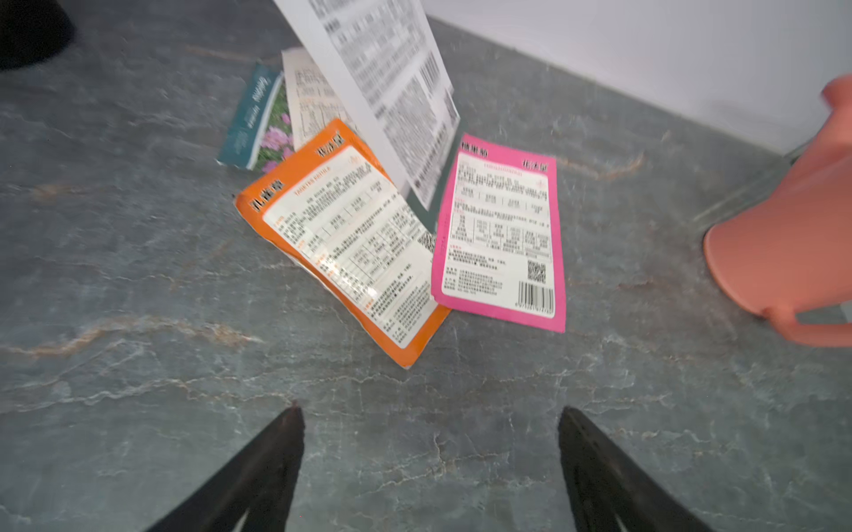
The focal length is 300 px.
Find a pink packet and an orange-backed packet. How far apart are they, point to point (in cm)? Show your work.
Pink packet: at (498, 274), depth ~ 24.6 cm
Orange-backed packet: at (326, 205), depth ~ 23.3 cm
Offset in the image plane ~ 14.6 cm
Depth offset = 24.6 - 23.3 = 1.3 cm
Straight-line distance = sqrt(offset in the image plane**2 + depth offset**2) = sqrt(14.6**2 + 1.3**2) = 14.7 cm
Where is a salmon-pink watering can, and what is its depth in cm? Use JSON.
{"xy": [779, 253], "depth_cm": 24.7}
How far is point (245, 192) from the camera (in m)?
0.223
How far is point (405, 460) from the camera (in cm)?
18.3
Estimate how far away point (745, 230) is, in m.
0.267
